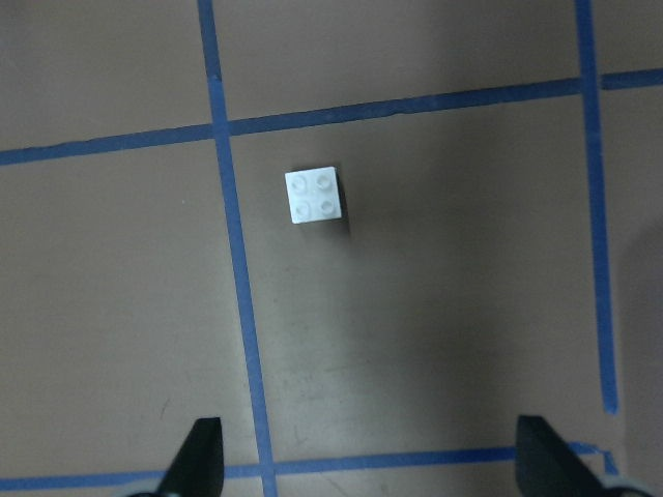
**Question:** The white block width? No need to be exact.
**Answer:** 3 centimetres.

